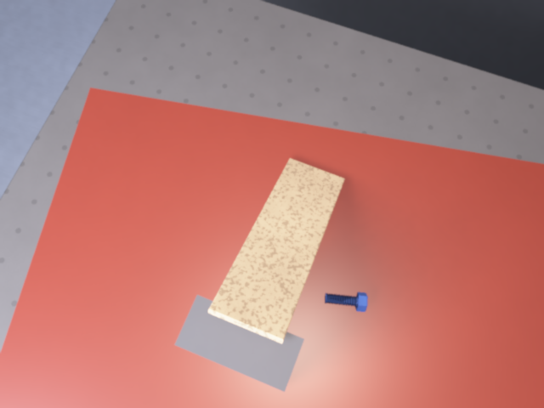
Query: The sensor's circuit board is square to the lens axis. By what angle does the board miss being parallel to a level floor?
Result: Roughly 19°
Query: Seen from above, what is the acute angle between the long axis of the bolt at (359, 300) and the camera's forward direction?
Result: Roughly 86°
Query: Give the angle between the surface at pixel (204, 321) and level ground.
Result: Roughly 0°
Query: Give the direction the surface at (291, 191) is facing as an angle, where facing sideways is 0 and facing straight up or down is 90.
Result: Roughly 62°
